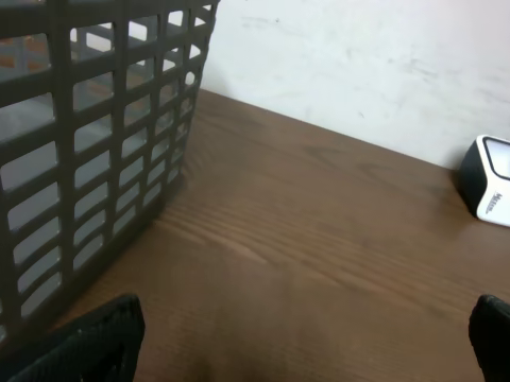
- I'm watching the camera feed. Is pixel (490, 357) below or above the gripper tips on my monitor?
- below
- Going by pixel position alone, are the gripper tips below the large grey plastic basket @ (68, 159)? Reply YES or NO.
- YES
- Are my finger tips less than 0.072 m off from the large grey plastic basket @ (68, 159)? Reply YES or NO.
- NO
